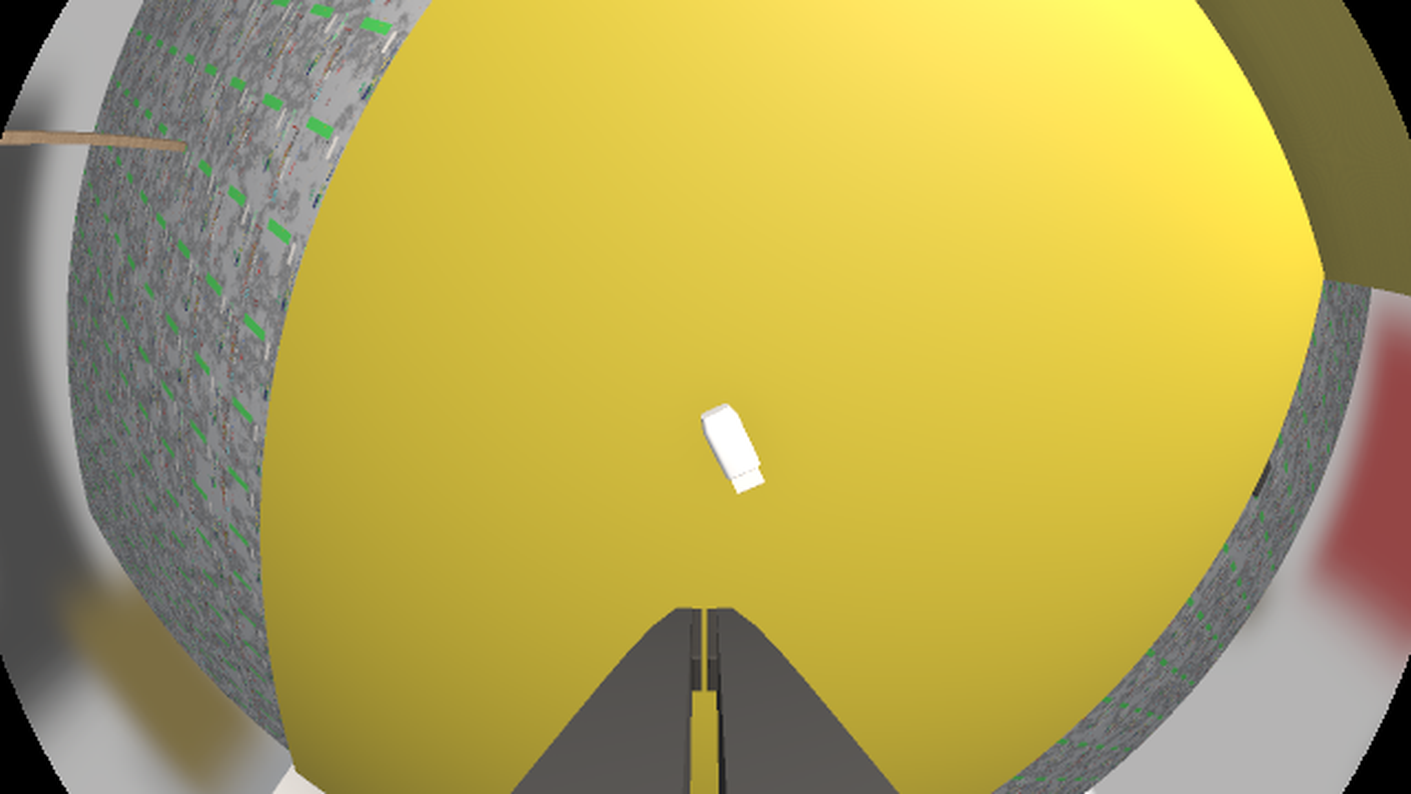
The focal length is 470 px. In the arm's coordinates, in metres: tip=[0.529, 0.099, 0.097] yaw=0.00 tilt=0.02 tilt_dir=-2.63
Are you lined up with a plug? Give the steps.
Plug: at (733, 446)
Going straight down, the gripper lands at: (708, 452)
Error right in the image ≈ 0.011 m
Error up in the image ≈ 0.008 m
Image right, in the arm's axes = (cos(yaw), sin(yaw)) = (cos(0.00), sin(0.00)) = (1.000, 0.000)
Image up, in the arm's axes = (-sin(yaw), cos(yaw)) = (0.000, 1.000)
Move = error right × image right + error up × image up = 0.011 × (1.000, 0.000) + 0.008 × (0.000, 1.000) = (0.011, 0.008) m
Goal = tip + move = (0.529, 0.099) + (0.011, 0.008) = (0.540, 0.107) m
Distance to move = √(0.011² + 0.008²) = 0.014 m
Lined up (within 0.02 m)? 0.014 < 0.02, so yes
